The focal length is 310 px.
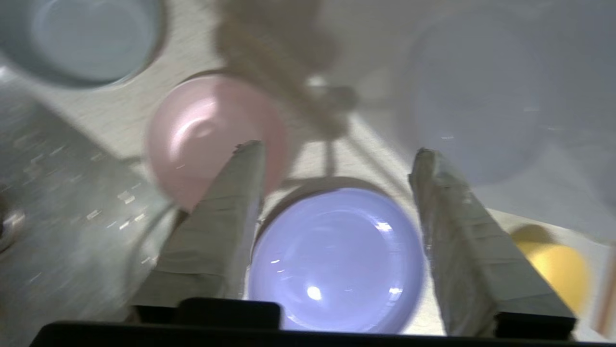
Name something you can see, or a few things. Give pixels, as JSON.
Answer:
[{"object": "white table", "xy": [507, 220]}, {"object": "lilac plate", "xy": [337, 256]}, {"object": "pink bowl", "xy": [202, 130]}, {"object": "blue-grey bowl", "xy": [82, 33]}]

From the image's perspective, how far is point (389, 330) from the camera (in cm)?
35.3
